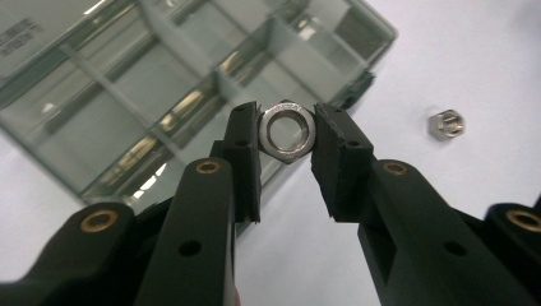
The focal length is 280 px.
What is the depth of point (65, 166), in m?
0.17
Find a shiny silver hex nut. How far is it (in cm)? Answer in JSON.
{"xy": [287, 110], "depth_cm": 10.1}
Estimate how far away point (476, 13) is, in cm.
23.9
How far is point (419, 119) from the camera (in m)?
0.21
